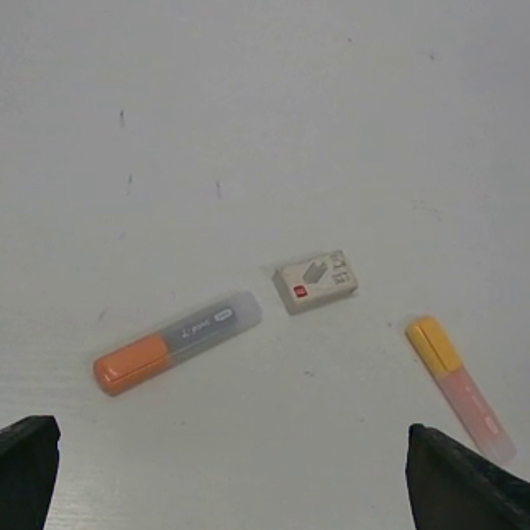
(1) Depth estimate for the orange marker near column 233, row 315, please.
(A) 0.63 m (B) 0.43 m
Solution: (B)
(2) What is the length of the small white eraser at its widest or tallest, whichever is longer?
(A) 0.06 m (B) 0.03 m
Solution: (A)
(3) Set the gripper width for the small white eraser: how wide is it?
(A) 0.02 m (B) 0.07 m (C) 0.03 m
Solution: (C)
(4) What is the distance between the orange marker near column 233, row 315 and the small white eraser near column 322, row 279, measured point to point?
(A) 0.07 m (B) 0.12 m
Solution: (A)
